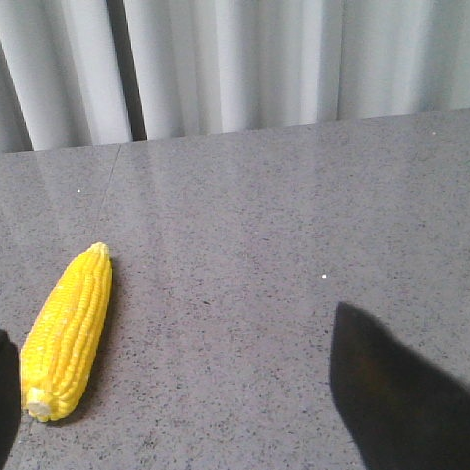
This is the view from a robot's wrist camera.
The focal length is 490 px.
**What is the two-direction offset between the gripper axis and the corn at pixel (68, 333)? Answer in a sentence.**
In gripper coordinates, pointing the fingers straight at the corn at pixel (68, 333) calls for a shift of 0.076 m to the left and 0.122 m down.

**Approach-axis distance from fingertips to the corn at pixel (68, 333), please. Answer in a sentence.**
That'd be 0.201 m.

